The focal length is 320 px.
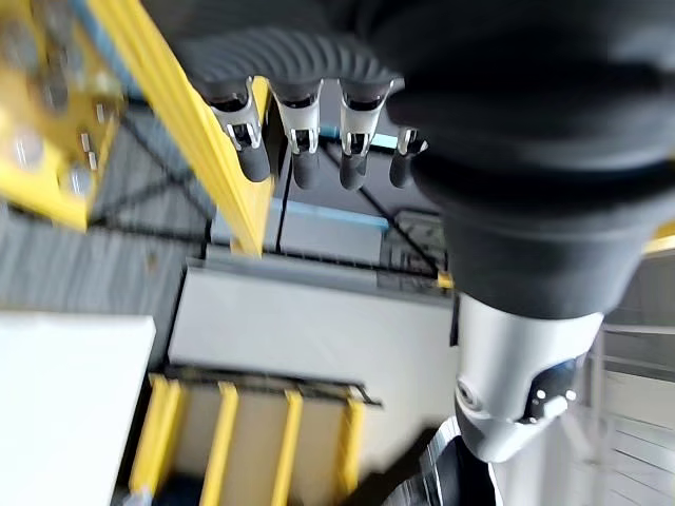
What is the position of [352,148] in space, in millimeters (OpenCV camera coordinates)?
(3, -51, 142)

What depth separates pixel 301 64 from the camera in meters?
0.069

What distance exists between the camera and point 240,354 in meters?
1.864

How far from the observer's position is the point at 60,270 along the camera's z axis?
958 mm

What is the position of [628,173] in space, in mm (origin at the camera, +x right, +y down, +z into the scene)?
(40, -13, 45)

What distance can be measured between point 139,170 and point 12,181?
0.753 meters

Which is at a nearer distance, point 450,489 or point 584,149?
point 584,149

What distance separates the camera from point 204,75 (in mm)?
81

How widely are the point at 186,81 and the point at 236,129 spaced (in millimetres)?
172

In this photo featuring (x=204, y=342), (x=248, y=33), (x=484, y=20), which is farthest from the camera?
(x=204, y=342)

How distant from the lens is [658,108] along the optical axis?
0.128 ft

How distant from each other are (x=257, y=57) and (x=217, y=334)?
1.983 meters

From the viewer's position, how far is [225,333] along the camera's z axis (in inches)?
73.34

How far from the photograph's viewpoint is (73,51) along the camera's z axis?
0.640 m

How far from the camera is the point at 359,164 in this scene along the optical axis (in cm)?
15.2

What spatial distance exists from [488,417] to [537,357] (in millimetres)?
22

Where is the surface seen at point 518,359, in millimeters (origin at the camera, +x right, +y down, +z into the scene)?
(33, 19, 61)

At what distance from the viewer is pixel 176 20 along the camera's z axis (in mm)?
64

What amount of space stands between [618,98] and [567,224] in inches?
0.64

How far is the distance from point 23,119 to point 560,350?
0.856 metres

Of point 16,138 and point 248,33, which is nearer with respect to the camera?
point 248,33

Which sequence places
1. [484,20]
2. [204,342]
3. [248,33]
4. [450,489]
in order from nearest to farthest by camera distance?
[484,20]
[248,33]
[450,489]
[204,342]

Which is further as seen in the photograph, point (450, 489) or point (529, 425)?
point (450, 489)
